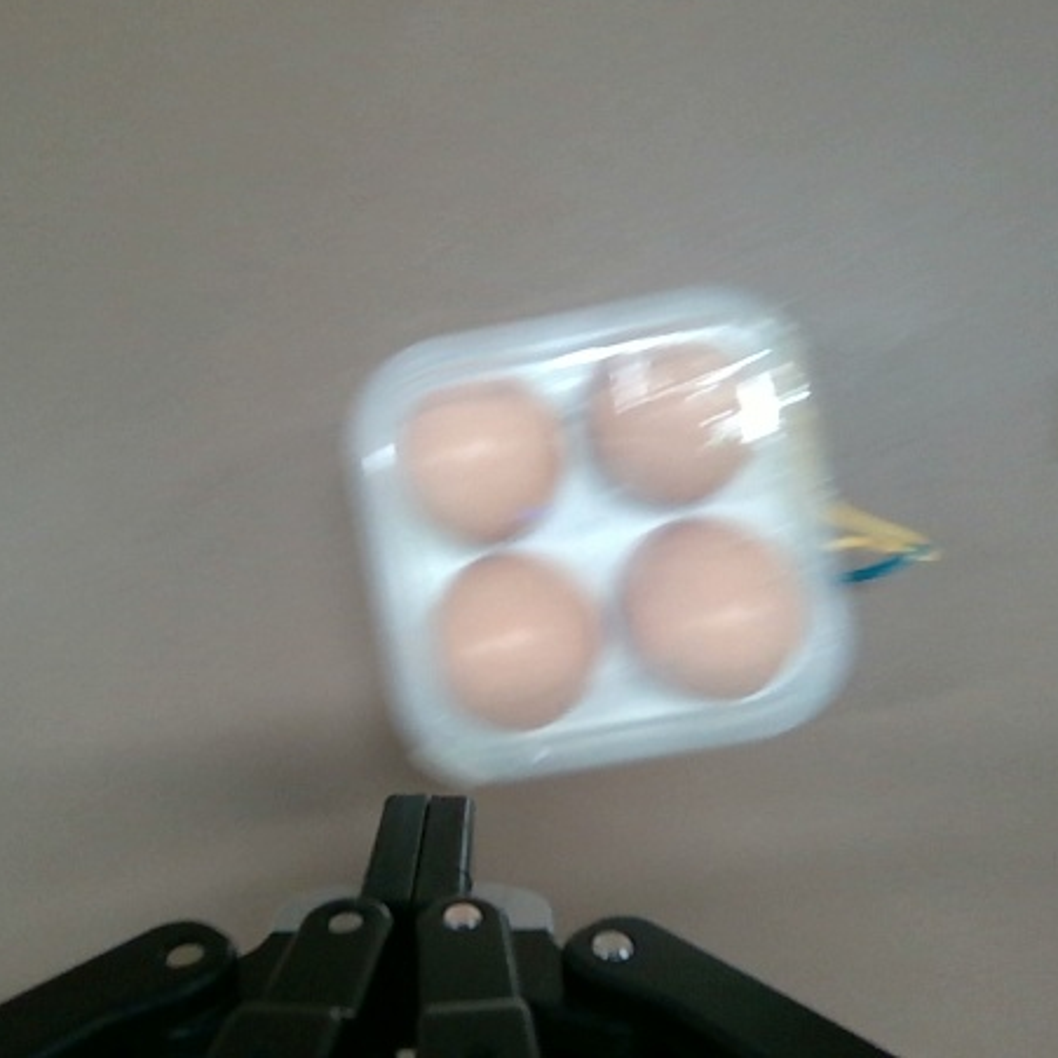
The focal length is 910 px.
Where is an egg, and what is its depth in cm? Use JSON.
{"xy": [716, 611], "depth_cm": 20.1}
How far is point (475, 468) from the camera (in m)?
0.207
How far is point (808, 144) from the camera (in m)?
0.245
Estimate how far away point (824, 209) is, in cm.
24.4
